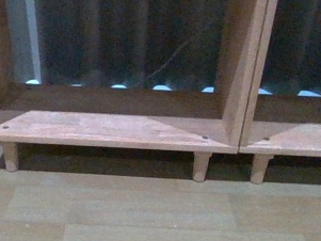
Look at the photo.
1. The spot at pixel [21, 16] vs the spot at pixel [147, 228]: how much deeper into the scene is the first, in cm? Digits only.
25.4
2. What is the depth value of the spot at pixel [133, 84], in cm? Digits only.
123.9
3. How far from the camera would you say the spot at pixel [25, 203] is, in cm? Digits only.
92.4
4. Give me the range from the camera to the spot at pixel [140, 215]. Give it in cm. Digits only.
91.9
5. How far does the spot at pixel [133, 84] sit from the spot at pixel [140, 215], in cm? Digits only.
44.7
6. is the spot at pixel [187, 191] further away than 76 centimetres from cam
Yes
